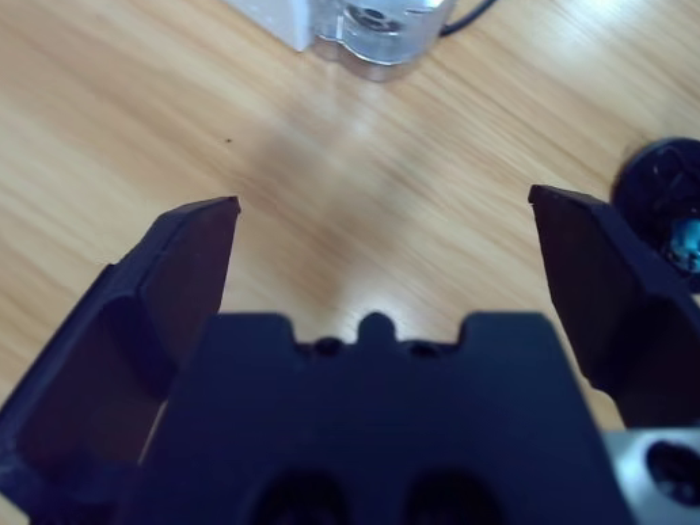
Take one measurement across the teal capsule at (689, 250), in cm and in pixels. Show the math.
Real size: about 3.3 cm
Edges: (689, 271), (691, 219)
Size in pixels = sqrt((691 - 689)^2 + (271 - 219)^2) = 52 px
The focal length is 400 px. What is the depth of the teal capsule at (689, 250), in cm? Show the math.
Depth = focal length * real size / size in pixels = 400 * 3.3 / 52 = 25.4 cm
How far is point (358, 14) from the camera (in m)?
0.212
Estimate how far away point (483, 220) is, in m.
0.270
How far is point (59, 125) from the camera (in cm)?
24.5
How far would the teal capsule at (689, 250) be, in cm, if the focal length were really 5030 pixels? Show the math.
Depth = focal length * real size / size in pixels = 5030 * 3.3 / 52 = 319.2 cm
